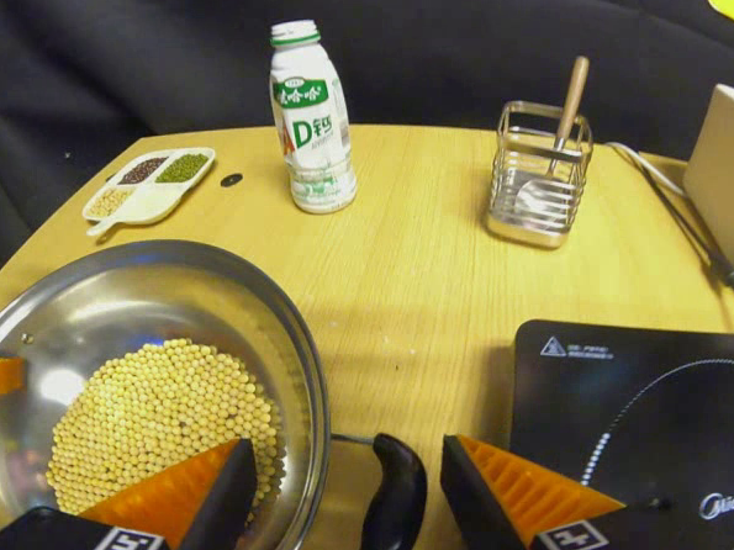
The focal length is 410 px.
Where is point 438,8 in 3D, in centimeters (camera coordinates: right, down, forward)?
(11.4, -45.1, 46.1)

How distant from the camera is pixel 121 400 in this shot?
206 millimetres

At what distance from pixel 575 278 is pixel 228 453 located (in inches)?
11.45

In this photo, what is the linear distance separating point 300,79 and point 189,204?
23.6cm

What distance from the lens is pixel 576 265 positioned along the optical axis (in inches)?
12.13

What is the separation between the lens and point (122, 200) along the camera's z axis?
0.420 m

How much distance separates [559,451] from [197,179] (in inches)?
18.71

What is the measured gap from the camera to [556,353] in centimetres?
19.8

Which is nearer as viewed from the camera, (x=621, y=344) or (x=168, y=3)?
(x=621, y=344)

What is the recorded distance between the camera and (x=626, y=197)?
1.229 ft

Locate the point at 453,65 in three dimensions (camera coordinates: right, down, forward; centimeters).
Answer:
(14.1, -37.1, 53.6)

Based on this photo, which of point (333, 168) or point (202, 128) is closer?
point (333, 168)

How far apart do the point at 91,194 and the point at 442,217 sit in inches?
19.71

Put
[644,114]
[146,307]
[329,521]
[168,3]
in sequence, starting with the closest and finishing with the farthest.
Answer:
[329,521]
[146,307]
[168,3]
[644,114]

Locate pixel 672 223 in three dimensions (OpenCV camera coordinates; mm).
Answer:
(334, -62, 335)

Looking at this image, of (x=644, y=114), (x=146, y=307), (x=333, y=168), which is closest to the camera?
(x=146, y=307)

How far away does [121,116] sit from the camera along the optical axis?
1.876ft

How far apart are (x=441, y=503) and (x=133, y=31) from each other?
77.3 centimetres

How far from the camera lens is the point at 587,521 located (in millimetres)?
71

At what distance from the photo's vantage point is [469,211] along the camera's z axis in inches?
14.65

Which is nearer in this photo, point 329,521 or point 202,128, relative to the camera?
point 329,521

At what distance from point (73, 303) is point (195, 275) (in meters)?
0.103

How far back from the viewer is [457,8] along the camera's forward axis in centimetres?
45.7
